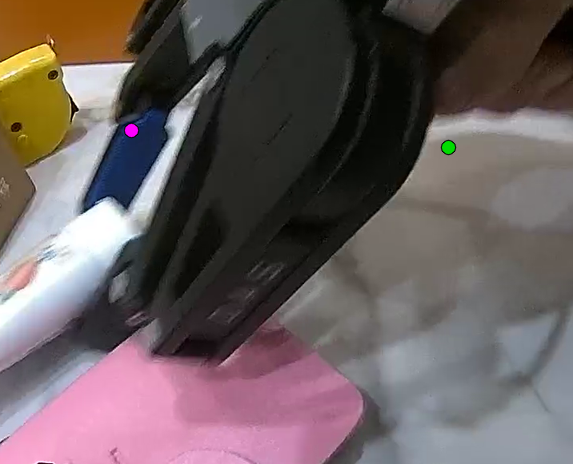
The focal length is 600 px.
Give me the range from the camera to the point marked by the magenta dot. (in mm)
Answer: 185
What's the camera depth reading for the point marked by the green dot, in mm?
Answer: 237
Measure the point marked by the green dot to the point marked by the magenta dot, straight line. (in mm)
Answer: 126
